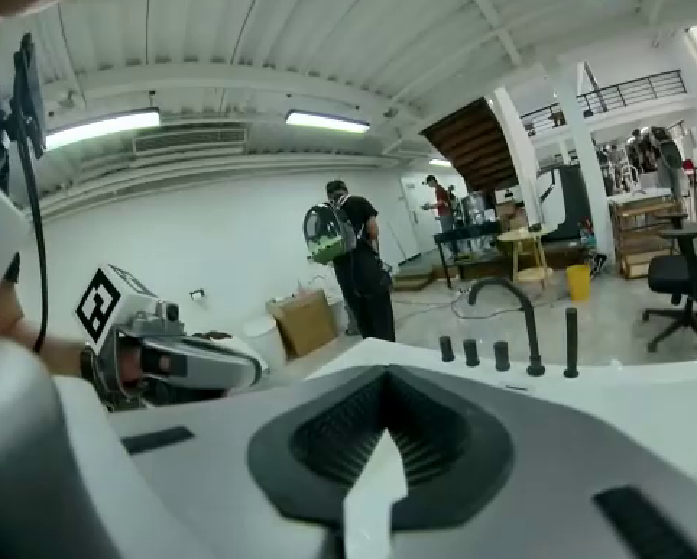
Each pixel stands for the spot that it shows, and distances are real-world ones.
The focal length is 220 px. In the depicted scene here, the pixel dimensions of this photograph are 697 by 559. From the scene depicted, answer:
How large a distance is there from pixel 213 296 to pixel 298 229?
107.0cm

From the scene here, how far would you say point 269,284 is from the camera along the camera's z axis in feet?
7.109

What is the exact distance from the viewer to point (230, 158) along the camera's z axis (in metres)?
1.653

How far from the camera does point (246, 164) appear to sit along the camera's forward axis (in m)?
1.782

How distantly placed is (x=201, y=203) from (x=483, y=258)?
2693mm

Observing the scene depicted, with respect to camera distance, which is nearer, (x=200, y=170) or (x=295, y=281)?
(x=200, y=170)

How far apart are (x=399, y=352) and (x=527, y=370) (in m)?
0.337

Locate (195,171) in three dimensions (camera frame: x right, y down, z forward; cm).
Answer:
(-132.8, -86.6, 158.3)

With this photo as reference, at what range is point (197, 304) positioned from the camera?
5.967 feet

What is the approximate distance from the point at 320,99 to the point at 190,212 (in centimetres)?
151.3

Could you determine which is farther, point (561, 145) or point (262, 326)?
point (561, 145)

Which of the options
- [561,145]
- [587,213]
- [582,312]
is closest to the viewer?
[582,312]

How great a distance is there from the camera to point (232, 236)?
1.997 metres

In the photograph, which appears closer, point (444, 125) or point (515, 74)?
point (515, 74)

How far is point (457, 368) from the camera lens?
44.0cm

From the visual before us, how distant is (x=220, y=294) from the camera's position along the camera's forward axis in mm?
1930

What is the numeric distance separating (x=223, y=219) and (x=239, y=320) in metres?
0.956

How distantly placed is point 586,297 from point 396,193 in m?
2.726

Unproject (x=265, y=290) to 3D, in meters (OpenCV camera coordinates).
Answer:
(-0.818, 0.112, 2.143)

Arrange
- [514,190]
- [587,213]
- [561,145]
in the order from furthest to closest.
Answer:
[561,145] > [514,190] > [587,213]

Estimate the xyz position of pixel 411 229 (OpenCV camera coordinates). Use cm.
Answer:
(94.9, -76.0, 316.3)

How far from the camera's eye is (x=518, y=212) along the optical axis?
5.698 feet

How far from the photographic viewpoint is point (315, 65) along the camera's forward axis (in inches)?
41.54
